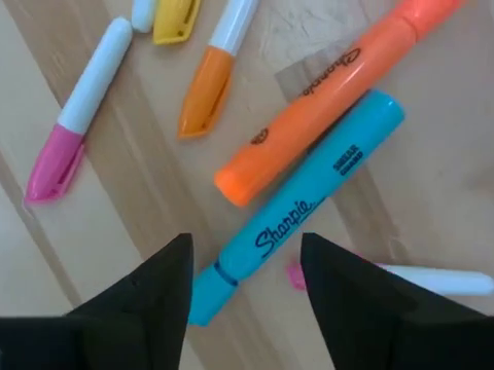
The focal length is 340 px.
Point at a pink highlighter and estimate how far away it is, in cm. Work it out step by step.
Location: (62, 153)
Edges: (38, 202), (125, 20)
Size in pixels = √((125 - 38)² + (202 - 20)²) = 202 px
Physical size ≈ 8.6 cm
Distance = focal length · physical size / size in pixels = 340 · 8.6 / 202 = 14.5 cm
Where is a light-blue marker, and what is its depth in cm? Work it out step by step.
Location: (371, 121)
Edges: (275, 195), (303, 221)
Size in pixels = √((303 - 275)² + (221 - 195)²) = 38 px
Physical size ≈ 1.5 cm
Distance = focal length · physical size / size in pixels = 340 · 1.5 / 38 = 13.4 cm
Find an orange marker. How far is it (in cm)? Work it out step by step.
Location: (283, 140)
Edges: (322, 74), (351, 105)
Size in pixels = √((351 - 322)² + (105 - 74)²) = 42 px
Physical size ≈ 1.6 cm
Distance = focal length · physical size / size in pixels = 340 · 1.6 / 42 = 13.0 cm
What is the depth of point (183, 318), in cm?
8.9
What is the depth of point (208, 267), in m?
0.146
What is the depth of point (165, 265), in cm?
8.1
